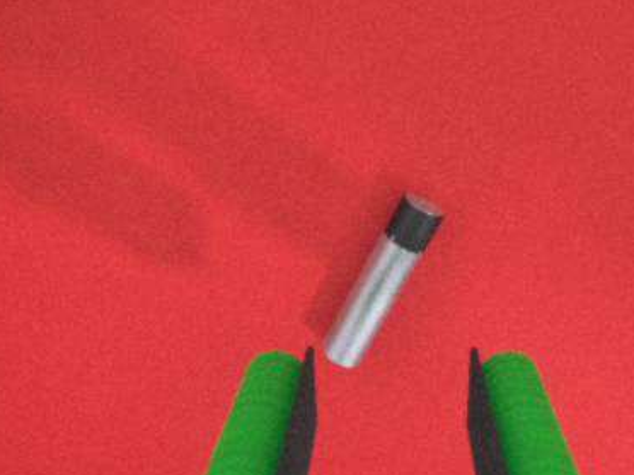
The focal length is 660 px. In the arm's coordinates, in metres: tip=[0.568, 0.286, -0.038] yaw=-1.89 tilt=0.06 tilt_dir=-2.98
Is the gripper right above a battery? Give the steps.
Battery: pixel (382, 280)
Spot straight below the gripper: (388, 312)
Gap right in the picture ≈ -0.002 m
Gap up in the picture ≈ 0.011 m
Picture right, in the arm's axes = (cos(yaw), sin(yaw)) = (cos(-1.89), sin(-1.89)) = (-0.314, -0.949)
Picture up, in the arm's axes = (-sin(yaw), cos(yaw)) = (0.949, -0.314)
Move = gap right × picture right + gap up × picture up = -0.002 × (-0.314, -0.949) + 0.011 × (0.949, -0.314) = (0.011, -0.002) m
Target = tip + move = (0.568, 0.286) + (0.011, -0.002) = (0.579, 0.284) m
Distance to move = √(0.011² + (-0.002)²) = 0.011 m
Lined up (within 0.02 m)? 0.011 < 0.02, so yes
